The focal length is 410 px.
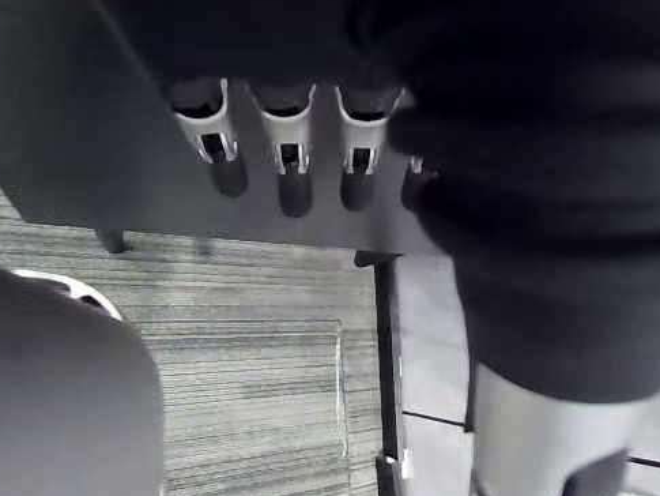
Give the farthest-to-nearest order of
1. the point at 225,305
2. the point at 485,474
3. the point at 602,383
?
the point at 225,305, the point at 485,474, the point at 602,383

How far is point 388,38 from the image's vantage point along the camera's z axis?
0.223ft

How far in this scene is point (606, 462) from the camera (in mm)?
94

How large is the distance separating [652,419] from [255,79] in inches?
18.16

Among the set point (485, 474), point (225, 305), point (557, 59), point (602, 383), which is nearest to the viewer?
point (557, 59)

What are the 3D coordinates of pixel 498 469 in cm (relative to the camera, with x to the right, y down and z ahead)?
(4.3, 5.6, 10.2)

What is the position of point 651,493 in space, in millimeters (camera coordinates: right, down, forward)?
(290, 222, 360)

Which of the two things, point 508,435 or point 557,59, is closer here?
point 557,59

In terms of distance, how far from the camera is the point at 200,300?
0.627 m

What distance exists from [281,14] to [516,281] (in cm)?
6.0

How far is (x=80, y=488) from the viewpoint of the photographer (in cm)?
10.1

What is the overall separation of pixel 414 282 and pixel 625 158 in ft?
2.270

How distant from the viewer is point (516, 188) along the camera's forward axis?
0.064 metres

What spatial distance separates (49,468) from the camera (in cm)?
9.2

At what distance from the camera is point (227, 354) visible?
626mm

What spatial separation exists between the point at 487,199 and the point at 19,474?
0.107 m

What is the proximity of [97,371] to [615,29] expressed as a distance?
12.3 cm

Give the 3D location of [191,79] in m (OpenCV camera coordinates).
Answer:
(-0.029, -0.035, 0.089)

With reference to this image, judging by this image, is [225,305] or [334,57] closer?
[334,57]

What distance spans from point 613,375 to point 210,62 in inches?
3.67

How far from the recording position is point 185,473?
57.5 centimetres

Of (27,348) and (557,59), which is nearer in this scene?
(557,59)

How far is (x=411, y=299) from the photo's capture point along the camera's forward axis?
0.732m
